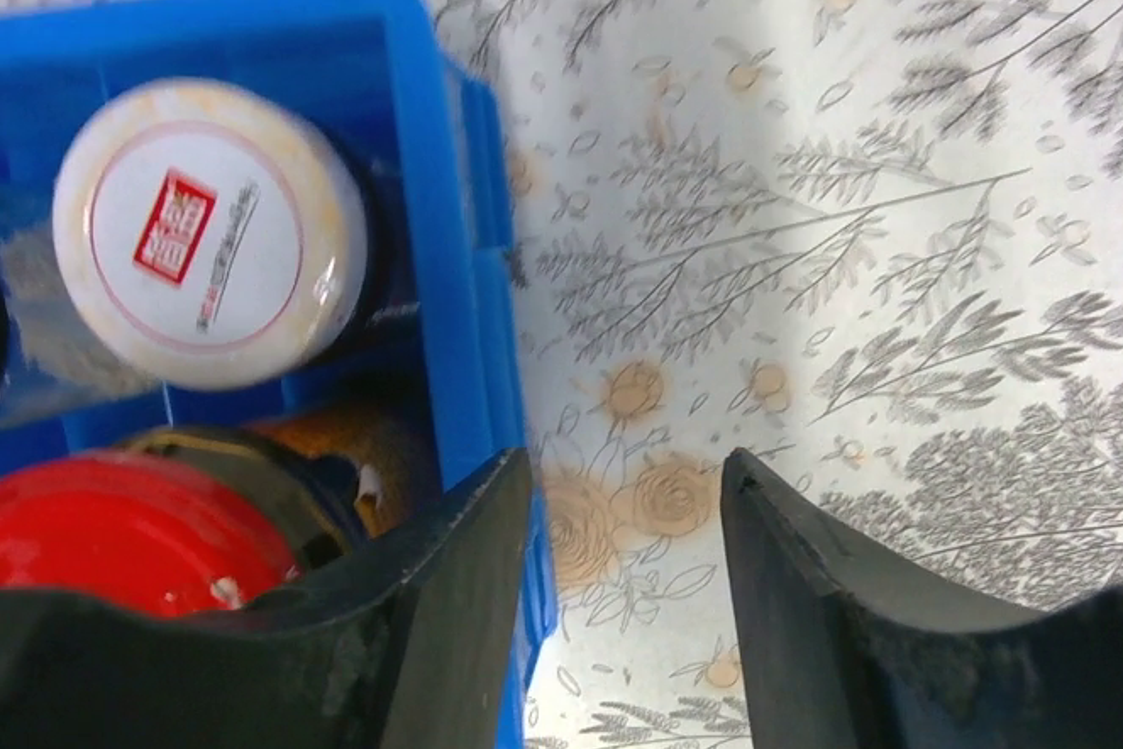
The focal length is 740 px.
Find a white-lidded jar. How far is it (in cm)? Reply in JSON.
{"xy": [209, 204], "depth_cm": 14.3}
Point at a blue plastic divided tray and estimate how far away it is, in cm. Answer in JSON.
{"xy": [317, 39], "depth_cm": 16.1}
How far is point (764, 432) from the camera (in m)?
0.246
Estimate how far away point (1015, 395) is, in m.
0.239
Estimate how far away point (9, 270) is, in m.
0.161
